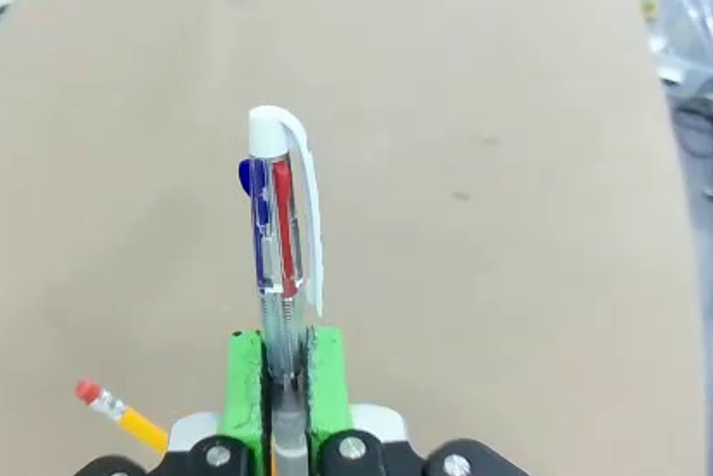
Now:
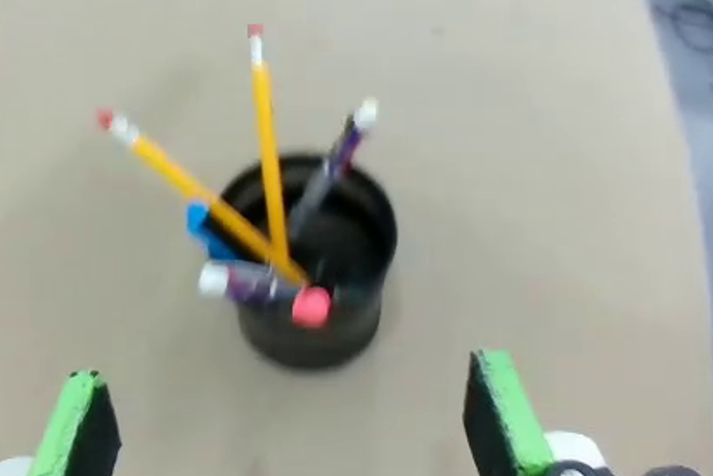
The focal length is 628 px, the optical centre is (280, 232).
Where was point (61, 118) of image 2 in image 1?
[36, 251]
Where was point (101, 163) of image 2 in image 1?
[78, 316]
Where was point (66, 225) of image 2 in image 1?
[35, 386]
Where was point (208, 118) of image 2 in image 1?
[202, 278]
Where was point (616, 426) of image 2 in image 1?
out of view
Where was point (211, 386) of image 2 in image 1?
out of view
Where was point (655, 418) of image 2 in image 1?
out of view
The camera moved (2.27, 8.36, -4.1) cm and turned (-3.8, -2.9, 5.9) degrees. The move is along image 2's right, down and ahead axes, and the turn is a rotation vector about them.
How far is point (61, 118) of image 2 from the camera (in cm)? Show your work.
In image 1: (36, 251)
Lens distortion: too large to triangulate
Estimated depth: about 43.0 cm
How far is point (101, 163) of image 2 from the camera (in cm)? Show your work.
In image 1: (78, 316)
Lens distortion: too large to triangulate
Estimated depth: about 40.9 cm
